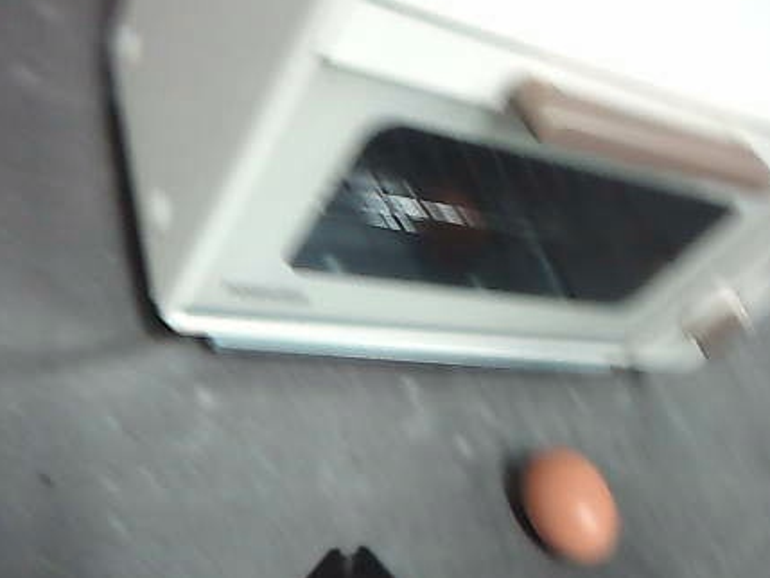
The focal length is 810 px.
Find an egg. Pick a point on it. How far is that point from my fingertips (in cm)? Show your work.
Where the fingertips would meet: pixel (357, 570), depth: about 12.3 cm
Egg: pixel (569, 505), depth: about 41.5 cm
Ahead = object depth - fingertip depth = 41.5 - 12.3 = 29.2 cm
Right of the fingertips: about 11.0 cm
Down from the fingertips: about 3.7 cm
Total distance = sqrt(ahead^2 + right^2 + down^2) = sqrt(29.2^2 + 11.0^2 + 3.7^2) = 31.4 cm
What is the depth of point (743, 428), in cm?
59.6
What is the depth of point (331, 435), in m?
0.412
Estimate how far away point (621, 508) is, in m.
0.481
